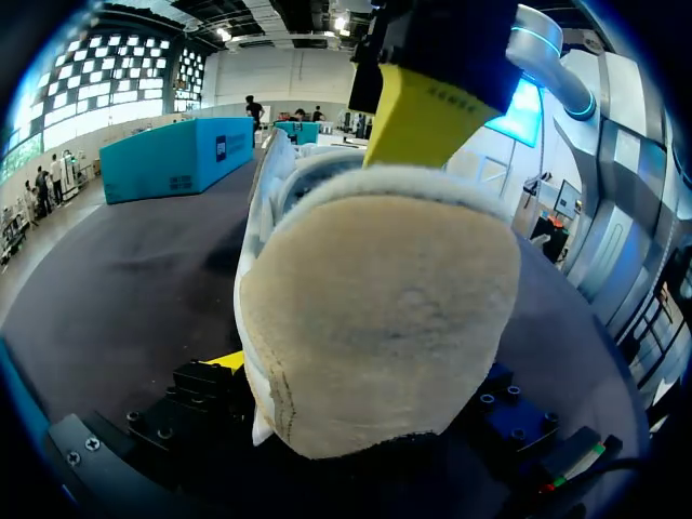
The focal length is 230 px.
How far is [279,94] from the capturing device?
4040 millimetres

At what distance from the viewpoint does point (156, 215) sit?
259mm

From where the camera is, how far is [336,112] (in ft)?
14.57

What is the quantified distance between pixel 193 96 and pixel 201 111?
23.35 inches

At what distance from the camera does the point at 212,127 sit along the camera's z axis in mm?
325

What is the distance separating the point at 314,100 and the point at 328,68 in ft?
2.90

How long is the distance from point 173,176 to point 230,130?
189 millimetres

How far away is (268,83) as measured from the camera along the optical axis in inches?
150.82

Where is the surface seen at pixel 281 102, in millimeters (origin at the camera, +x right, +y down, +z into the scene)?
(-1433, -3740, 4145)

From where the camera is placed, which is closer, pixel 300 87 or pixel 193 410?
pixel 193 410

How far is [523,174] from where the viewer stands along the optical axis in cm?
226.4

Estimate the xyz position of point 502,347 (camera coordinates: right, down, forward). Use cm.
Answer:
(12.9, 6.7, 14.5)

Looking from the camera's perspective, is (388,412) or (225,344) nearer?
(388,412)

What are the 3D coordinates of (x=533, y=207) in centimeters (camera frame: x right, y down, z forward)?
(234.7, -71.7, 204.2)

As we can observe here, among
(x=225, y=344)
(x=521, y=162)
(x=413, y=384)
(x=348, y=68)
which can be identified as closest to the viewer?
(x=413, y=384)

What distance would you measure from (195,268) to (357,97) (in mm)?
192

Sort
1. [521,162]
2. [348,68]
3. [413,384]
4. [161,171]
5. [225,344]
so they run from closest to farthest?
1. [413,384]
2. [225,344]
3. [161,171]
4. [521,162]
5. [348,68]

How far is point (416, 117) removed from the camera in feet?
0.15

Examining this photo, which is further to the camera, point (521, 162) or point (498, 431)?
point (521, 162)

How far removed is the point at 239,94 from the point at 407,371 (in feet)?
20.12

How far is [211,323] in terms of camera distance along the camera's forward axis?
0.446 feet

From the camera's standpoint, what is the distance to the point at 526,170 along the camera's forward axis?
2.21 m

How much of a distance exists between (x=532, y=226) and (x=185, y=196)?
122.46 inches
